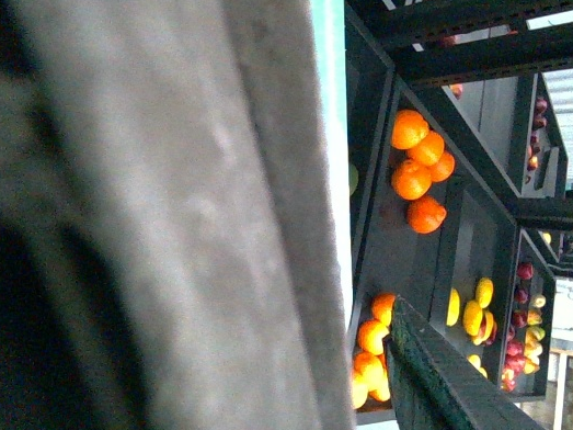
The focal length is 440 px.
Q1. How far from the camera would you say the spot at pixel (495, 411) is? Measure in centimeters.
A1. Around 6.5 cm

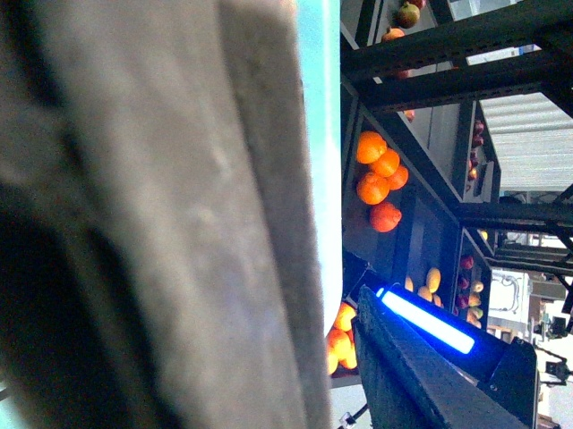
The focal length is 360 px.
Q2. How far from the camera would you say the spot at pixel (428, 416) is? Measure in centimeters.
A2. Around 6.9 cm

